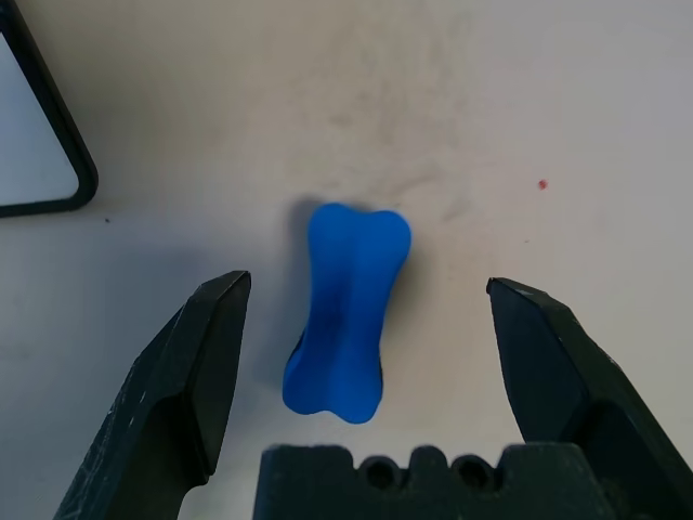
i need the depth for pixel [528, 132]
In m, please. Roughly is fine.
0.15 metres.

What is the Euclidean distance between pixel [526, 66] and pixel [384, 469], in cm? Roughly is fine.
14 centimetres.

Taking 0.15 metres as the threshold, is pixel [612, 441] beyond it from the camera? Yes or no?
No.

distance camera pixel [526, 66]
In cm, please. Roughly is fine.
15 centimetres.

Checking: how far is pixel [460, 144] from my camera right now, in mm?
151 millimetres.

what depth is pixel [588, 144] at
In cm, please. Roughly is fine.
15 centimetres.

